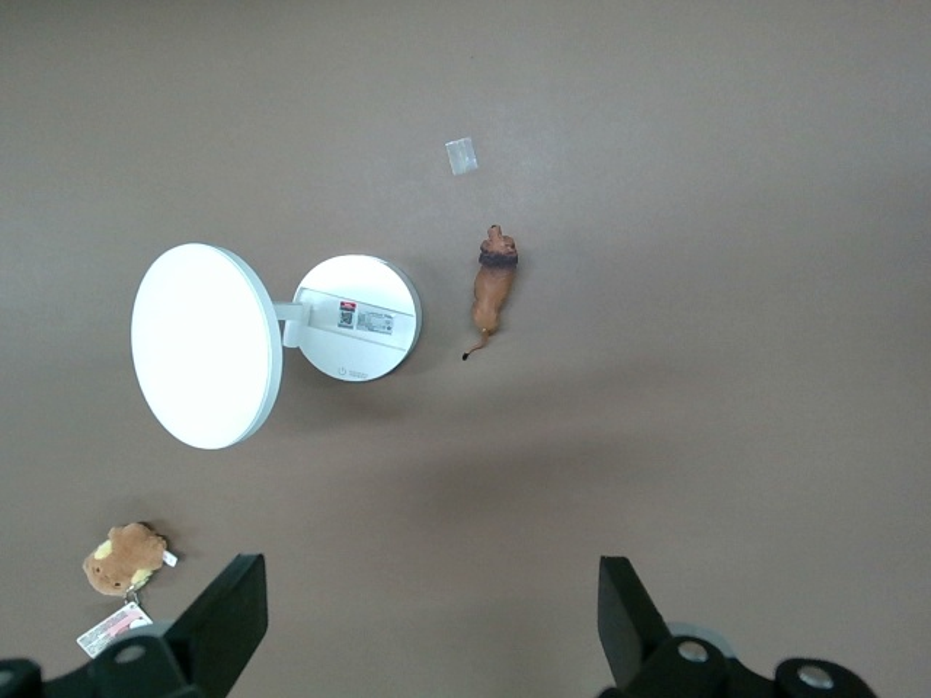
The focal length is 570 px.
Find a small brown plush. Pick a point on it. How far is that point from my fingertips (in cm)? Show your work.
Where the fingertips would meet: at (434, 568), depth ≈ 16.4 cm
Small brown plush: at (121, 566), depth ≈ 57.3 cm
Ahead = object depth − fingertip depth = 57.3 − 16.4 = 40.9 cm
Right of the fingertips ≈ -34.7 cm
Down from the fingertips ≈ 15.4 cm
Total distance = √(ahead² + right² + down²) = √(40.9² + (-34.7)² + 15.4²) = 55.8 cm
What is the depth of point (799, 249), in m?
0.518
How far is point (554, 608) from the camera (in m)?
0.589
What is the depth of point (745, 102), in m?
0.501
